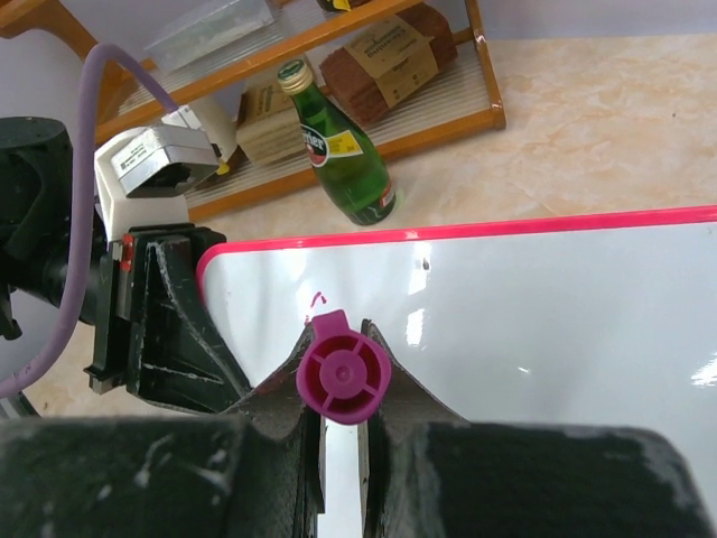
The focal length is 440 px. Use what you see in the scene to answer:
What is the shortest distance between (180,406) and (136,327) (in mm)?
54

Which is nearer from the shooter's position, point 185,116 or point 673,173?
point 185,116

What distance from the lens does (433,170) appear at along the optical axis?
1.634 feet

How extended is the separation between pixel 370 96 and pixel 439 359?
415 mm

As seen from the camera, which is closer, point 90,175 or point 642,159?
point 90,175

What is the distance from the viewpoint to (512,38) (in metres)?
0.561

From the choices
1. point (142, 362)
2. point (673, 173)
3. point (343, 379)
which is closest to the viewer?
point (343, 379)

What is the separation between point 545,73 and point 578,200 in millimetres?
193

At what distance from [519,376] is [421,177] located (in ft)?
1.154

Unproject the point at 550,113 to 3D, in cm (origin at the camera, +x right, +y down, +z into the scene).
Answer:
(20.8, -17.2, 47.0)

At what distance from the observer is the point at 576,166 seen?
424 millimetres

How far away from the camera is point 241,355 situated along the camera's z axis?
0.831ft

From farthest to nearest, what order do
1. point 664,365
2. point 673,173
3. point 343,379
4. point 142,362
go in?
point 673,173, point 142,362, point 664,365, point 343,379

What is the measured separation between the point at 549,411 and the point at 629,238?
0.247ft

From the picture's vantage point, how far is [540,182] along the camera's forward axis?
1.417 ft

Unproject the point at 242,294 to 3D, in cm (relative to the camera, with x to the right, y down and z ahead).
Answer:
(-6.5, 1.2, 24.7)

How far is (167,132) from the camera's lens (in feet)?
0.745

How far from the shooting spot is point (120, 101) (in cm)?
57.6

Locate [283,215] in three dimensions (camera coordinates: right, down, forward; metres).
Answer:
(-0.095, -0.073, 0.563)

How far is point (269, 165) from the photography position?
1.989 feet

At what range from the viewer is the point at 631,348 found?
16.3cm

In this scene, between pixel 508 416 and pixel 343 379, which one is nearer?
pixel 343 379

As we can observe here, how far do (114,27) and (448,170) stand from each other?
1.701 feet
